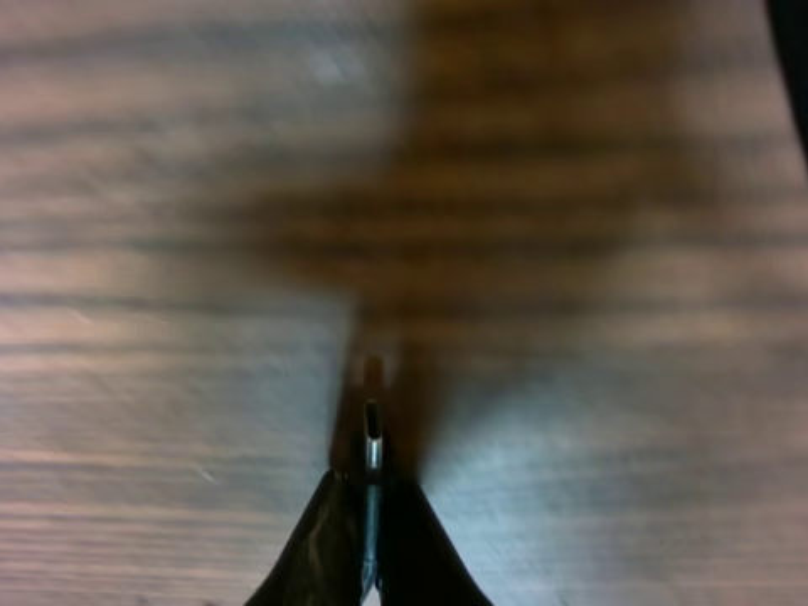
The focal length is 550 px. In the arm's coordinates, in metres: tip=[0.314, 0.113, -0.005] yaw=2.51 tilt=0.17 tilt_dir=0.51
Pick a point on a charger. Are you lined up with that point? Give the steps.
Charger: pixel (372, 431)
Where the gripper would land: (386, 482)
Gap right in the image ≈ -0.002 m
Gap up in the image ≈ 0.013 m
Image right, in the arm's axes = (cos(yaw), sin(yaw)) = (cos(2.51), sin(2.51)) = (-0.807, 0.590)
Image up, in the arm's axes = (-sin(yaw), cos(yaw)) = (-0.590, -0.807)
Move = gap right × image right + gap up × image up = -0.002 × (-0.807, 0.590) + 0.013 × (-0.590, -0.807) = (-0.006, -0.012) m
New position = tip + move = (0.314, 0.113) + (-0.006, -0.012) = (0.308, 0.101) m
Distance to move = √((-0.006)² + (-0.012)²) = 0.013 m
Lined up (within 0.02 m)? 0.013 < 0.02, so yes
